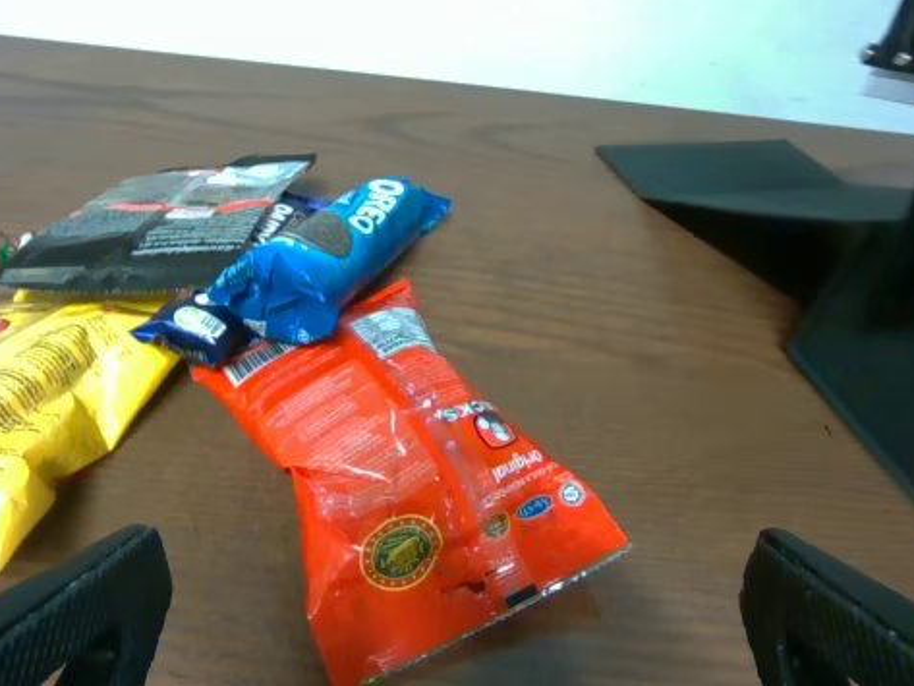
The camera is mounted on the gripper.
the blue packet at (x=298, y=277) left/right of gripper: Left.
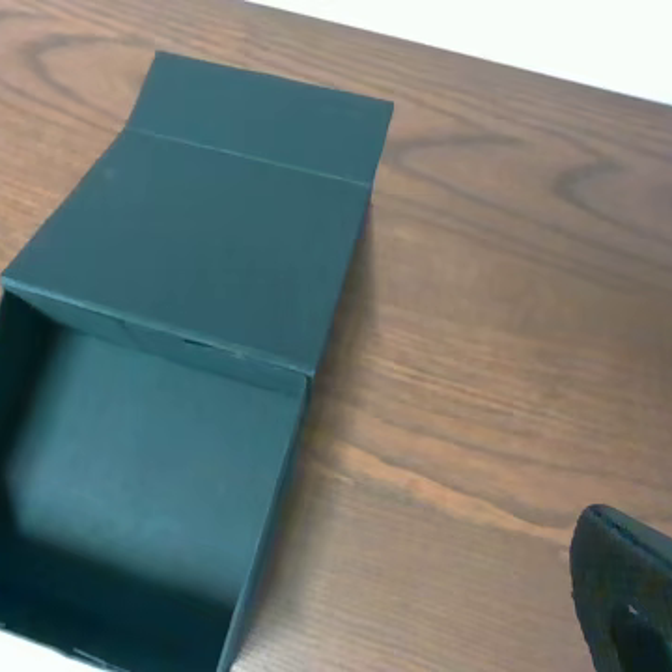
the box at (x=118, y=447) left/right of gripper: Left.
